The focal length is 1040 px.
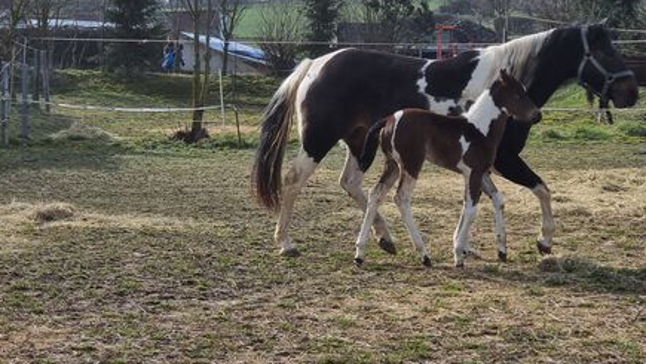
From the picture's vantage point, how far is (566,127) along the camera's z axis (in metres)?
23.3

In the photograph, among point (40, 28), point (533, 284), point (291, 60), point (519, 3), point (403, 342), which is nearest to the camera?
point (403, 342)

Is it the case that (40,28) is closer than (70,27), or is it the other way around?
(40,28)

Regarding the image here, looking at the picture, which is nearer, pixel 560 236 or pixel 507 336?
pixel 507 336

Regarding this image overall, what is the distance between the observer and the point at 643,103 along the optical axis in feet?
94.3

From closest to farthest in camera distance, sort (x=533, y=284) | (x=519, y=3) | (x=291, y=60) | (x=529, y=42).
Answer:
(x=533, y=284) < (x=529, y=42) < (x=291, y=60) < (x=519, y=3)

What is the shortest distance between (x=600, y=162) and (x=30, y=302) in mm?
11881

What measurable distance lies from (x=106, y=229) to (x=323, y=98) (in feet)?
8.19

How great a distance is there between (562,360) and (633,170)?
33.6 ft

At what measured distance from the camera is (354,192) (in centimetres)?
906

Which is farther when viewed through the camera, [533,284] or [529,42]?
[529,42]

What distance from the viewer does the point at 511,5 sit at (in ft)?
196

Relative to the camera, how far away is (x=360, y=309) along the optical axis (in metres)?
6.25

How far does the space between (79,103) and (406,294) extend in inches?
1028

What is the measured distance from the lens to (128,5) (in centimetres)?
4033

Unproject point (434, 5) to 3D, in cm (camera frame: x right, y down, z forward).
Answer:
(719, -1141, 6708)

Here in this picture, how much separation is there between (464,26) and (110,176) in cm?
3552

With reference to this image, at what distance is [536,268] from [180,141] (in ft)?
47.4

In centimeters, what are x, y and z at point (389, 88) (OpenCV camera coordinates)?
(55, -78, 864)

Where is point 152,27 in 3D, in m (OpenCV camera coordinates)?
(-6.82, -6.17, 41.30)

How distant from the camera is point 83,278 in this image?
721 centimetres

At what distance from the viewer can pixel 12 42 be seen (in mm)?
23708

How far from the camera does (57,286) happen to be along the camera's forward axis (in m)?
6.95
